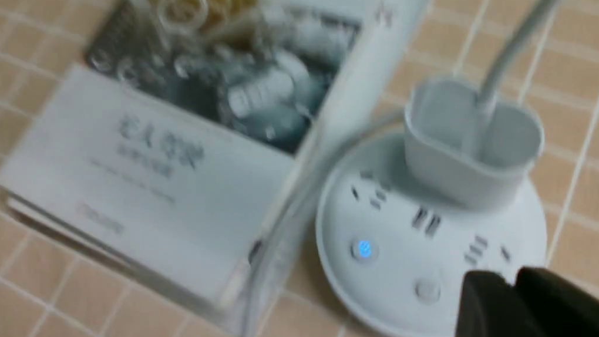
How far does the camera sit from the spot at x=179, y=113? Answer in a sentence.
The distance from the camera to the spot at x=179, y=113 comes out to 0.415 m.
Estimate the camera's range to the spot at x=447, y=299. Answer in a sentence.
From the lens, the spot at x=447, y=299 is about 0.320 m away.
I'd like the distance from the camera to the spot at x=384, y=323. Answer in a sentence.
The range from the camera to the spot at x=384, y=323 is 0.318 m.
quick q: the spot at x=24, y=245 under 0.2 m from the cam?
no
Camera-to-spot at x=289, y=283 range? Answer in a sentence.
By my estimate, the spot at x=289, y=283 is 0.357 m from the camera.
Along the viewing direction, how far away is the spot at x=511, y=272? Answer in a sentence.
The estimated depth of the spot at x=511, y=272 from the camera is 0.329 m.
Checking: how far is the spot at x=571, y=295 from my camera right now? Answer in a sentence.
Along the camera's viewing axis, the spot at x=571, y=295 is 0.104 m out.
